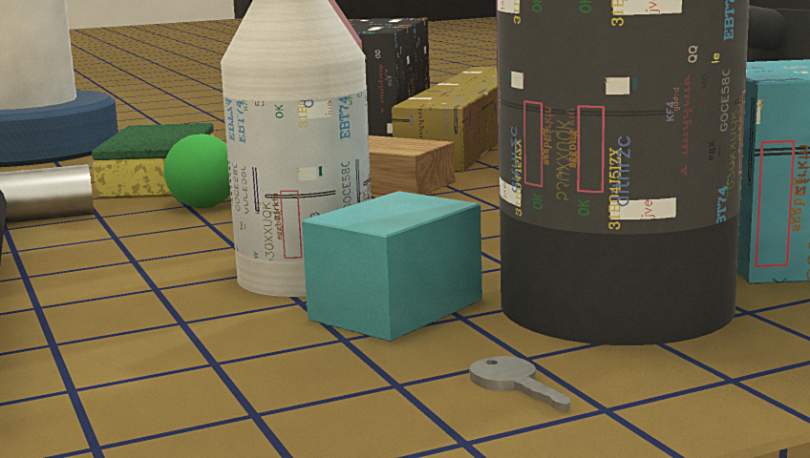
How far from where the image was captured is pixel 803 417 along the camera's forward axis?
0.32 metres

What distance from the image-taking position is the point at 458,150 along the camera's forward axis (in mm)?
666

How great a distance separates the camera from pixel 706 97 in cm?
36.7

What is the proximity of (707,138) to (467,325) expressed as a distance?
109 millimetres

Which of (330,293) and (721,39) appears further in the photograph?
(330,293)

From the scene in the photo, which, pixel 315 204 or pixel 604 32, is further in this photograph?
pixel 315 204

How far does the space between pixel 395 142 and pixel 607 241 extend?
280 millimetres

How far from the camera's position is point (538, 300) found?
1.295 feet

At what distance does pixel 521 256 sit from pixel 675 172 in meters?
0.06

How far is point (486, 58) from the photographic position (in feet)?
4.14

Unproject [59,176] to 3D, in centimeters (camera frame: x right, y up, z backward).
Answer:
(-18.1, 2.7, -58.1)

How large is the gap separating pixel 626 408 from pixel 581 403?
14 mm

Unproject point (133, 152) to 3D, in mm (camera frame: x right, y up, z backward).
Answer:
(-153, 43, -623)

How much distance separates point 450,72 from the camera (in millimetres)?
1152

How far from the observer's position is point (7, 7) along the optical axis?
732mm

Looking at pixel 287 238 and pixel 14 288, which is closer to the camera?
pixel 287 238

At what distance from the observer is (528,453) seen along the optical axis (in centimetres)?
30.7
